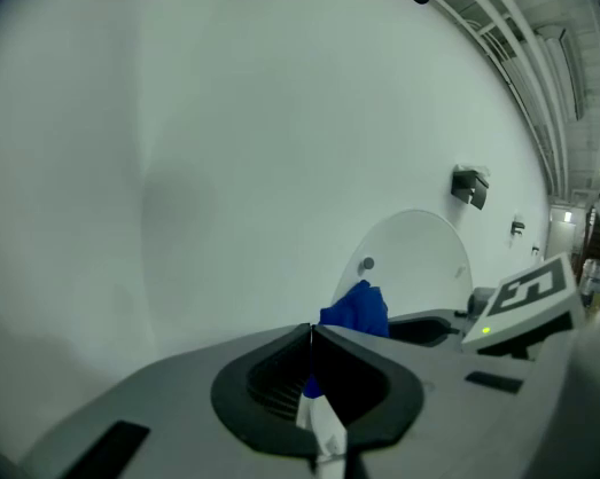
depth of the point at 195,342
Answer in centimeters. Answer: 45.2 centimeters
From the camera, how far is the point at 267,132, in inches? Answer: 15.7 inches
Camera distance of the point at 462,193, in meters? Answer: 0.537 meters
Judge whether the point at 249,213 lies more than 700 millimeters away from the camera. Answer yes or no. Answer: no
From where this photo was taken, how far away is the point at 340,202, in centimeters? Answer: 47.3 centimeters
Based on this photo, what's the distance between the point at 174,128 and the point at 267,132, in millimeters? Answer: 240 millimeters
